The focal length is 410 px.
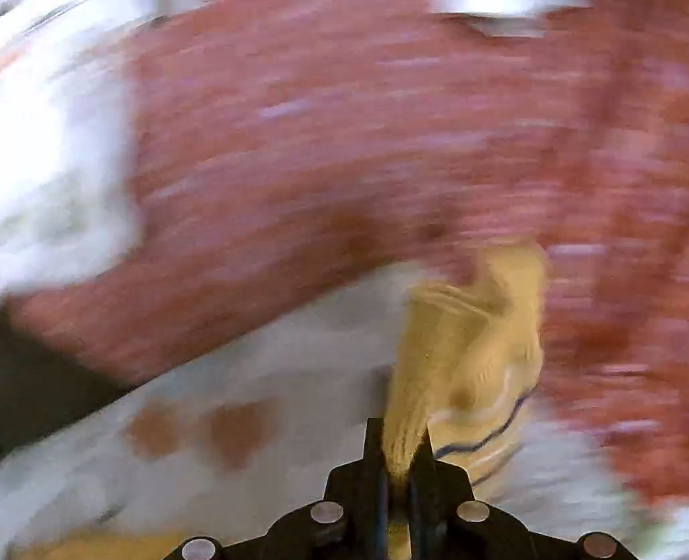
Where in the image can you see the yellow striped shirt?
(463, 343)

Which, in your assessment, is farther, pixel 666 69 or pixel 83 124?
pixel 83 124

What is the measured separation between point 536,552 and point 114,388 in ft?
1.916

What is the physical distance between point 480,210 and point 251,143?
25.0 centimetres

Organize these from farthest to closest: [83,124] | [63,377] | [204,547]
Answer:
[63,377] > [83,124] > [204,547]

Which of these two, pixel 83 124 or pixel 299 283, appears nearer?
pixel 83 124

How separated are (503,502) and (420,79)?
1.353 feet

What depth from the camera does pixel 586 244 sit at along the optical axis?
326mm

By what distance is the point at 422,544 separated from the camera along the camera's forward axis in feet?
0.221

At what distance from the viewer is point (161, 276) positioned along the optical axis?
45.6 centimetres

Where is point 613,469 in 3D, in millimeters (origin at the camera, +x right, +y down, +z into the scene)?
(218, 153, 258)

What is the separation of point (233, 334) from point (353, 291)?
0.545 ft

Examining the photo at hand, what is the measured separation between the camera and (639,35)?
0.243m

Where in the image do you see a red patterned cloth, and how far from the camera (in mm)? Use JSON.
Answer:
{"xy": [530, 143], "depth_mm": 395}

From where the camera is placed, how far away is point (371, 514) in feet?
0.249

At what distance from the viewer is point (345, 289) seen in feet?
1.712

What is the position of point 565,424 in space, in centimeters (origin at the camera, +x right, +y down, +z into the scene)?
(19.2, 12.4, 30.7)

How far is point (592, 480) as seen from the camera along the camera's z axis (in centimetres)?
26.3

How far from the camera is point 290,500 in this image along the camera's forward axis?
32.8 cm
